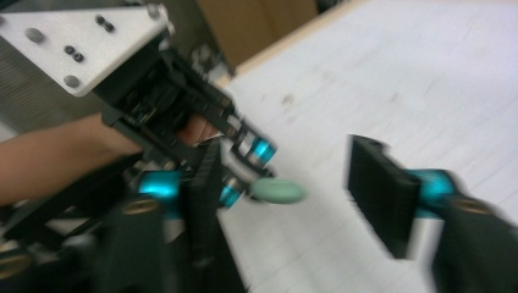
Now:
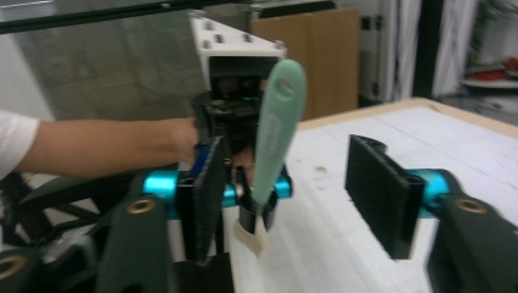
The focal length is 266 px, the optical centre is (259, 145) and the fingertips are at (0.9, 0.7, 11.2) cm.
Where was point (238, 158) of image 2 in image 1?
[188, 132]
